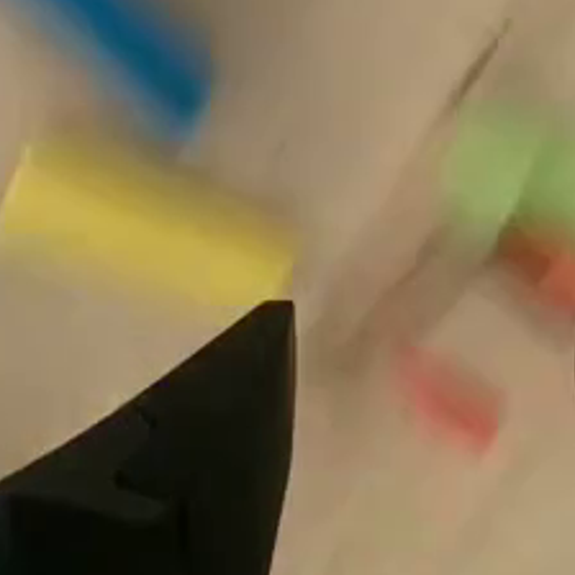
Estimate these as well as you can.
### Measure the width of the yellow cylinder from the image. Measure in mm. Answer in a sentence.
The estimated width of the yellow cylinder is 34 millimeters.

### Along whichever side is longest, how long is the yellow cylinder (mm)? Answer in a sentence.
Along its longest axis, the yellow cylinder measures 72 millimeters.

